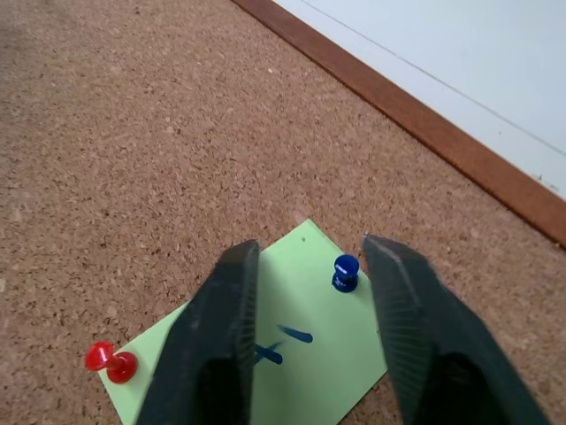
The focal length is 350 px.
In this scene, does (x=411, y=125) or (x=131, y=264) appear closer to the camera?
(x=131, y=264)

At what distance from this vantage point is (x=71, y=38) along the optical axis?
17.9 centimetres

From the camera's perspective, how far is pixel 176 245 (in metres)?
0.112

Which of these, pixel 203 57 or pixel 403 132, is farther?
pixel 203 57

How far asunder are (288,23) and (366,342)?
0.169 m

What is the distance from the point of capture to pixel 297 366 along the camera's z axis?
0.092 meters

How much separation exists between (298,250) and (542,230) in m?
0.083

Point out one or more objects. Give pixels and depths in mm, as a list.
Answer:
- blue pushpin [345,272]: 96 mm
- red pushpin [111,361]: 83 mm
- green note [306,345]: 95 mm

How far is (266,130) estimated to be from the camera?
0.143m

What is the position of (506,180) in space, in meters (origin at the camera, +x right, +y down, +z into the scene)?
(0.085, -0.012, 0.129)

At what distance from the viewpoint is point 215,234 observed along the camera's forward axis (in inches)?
4.52

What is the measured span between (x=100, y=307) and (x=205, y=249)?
34 mm

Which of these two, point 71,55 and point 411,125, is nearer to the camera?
point 411,125

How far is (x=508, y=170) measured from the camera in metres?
0.131

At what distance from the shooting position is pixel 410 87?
0.611 ft

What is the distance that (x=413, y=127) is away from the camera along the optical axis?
143mm

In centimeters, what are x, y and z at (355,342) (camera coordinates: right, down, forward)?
(2.1, 3.5, 9.6)

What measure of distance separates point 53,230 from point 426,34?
230 mm
